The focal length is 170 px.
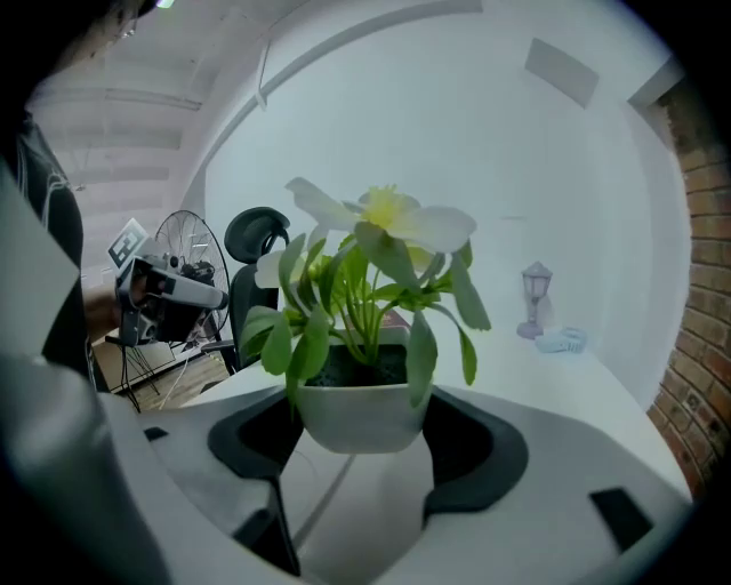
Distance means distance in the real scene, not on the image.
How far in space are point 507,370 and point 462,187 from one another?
466mm

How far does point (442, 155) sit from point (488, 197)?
0.581ft

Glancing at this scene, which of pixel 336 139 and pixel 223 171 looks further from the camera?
pixel 223 171

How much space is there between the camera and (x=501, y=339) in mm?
361

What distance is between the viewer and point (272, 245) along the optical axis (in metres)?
0.526

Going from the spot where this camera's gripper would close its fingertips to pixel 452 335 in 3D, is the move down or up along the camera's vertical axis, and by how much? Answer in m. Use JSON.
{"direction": "down", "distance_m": 0.056}

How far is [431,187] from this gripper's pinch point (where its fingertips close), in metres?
0.529

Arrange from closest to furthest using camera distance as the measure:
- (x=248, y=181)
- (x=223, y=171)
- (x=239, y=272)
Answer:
(x=239, y=272) < (x=248, y=181) < (x=223, y=171)

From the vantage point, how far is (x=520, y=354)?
290 mm

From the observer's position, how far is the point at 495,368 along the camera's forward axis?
274 mm

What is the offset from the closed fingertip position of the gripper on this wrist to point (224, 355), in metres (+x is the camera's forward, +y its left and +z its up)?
(0.680, 0.796, -0.295)

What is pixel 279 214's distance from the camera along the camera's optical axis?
0.440 m

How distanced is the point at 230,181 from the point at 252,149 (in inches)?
12.44

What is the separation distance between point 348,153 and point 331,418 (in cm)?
71.1

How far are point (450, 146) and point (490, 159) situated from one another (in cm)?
11.9

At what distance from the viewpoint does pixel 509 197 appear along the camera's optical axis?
1.140 feet

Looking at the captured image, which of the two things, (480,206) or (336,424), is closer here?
(336,424)

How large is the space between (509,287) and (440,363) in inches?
12.12

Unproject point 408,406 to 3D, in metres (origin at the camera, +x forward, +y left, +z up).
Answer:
(0.074, -0.021, -0.054)

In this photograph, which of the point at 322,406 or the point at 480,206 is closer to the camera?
the point at 322,406

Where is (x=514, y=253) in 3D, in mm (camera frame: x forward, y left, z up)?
(377, -404, 113)

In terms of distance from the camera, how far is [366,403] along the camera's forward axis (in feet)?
0.237

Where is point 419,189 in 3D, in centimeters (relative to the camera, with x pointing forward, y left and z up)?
(45.2, -15.9, 31.2)

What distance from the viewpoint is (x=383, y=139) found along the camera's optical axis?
17.74 inches

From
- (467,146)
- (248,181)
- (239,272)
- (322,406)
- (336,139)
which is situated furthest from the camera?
(248,181)

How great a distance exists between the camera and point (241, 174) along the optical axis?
79.3 cm

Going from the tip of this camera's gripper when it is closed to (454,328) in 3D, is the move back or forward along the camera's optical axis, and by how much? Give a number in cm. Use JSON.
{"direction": "forward", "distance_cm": 35.7}
